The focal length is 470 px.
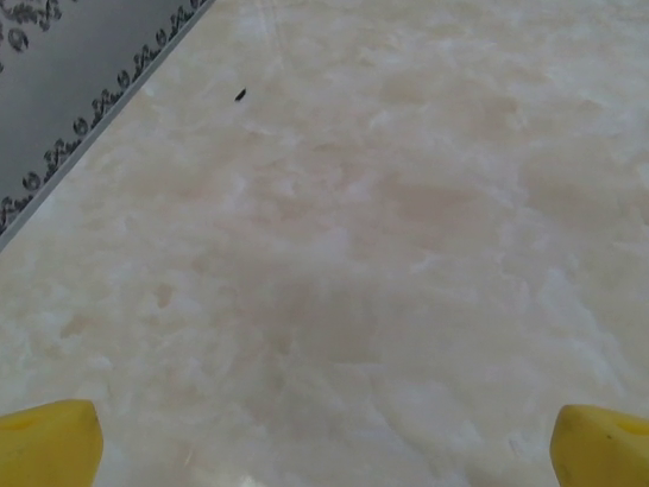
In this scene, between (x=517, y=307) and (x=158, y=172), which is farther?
(x=158, y=172)

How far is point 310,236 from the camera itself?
9.97 inches

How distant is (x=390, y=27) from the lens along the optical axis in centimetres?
34.5

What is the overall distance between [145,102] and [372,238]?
19.2 cm

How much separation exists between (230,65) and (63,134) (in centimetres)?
13.9

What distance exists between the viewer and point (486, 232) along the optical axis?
244 millimetres

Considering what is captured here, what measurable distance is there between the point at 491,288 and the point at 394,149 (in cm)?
10.3

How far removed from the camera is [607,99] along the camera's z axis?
28.7cm

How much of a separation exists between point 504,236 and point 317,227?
9.8cm

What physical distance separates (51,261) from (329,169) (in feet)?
0.547

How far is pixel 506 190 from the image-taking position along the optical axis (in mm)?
257

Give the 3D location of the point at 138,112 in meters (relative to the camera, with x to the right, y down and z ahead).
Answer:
(-0.127, -0.090, 0.320)

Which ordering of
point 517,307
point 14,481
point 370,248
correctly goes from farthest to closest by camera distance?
point 370,248
point 517,307
point 14,481

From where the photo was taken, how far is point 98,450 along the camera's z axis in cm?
9.4

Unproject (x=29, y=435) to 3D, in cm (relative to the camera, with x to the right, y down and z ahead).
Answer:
(-4.7, 3.1, 7.3)

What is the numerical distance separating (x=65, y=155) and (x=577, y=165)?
0.356 meters

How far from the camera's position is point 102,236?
0.267 m

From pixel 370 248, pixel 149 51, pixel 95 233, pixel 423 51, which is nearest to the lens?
pixel 370 248

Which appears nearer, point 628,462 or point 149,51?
point 628,462

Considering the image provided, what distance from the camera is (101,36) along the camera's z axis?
362mm

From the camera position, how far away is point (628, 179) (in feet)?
0.831

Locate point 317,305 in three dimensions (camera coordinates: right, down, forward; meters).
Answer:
(-0.003, 0.031, 0.231)
